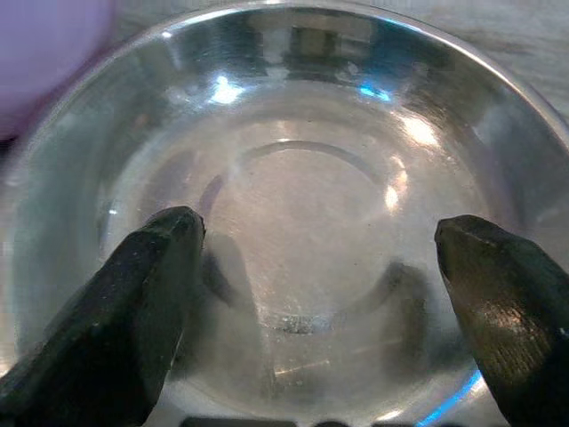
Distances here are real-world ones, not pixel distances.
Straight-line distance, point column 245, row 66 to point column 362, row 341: 10.6 cm.
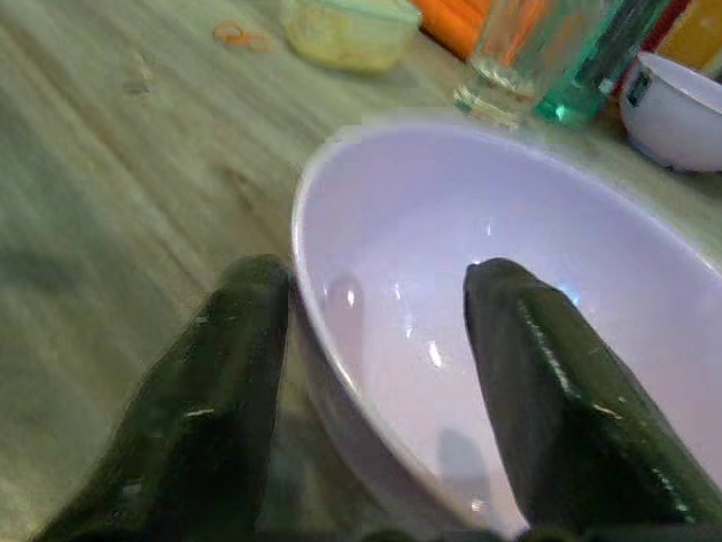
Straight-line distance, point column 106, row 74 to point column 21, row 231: 12.3 cm.
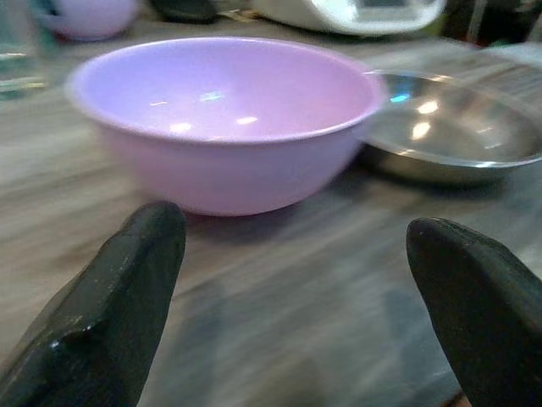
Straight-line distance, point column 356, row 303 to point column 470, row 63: 47.1 cm.
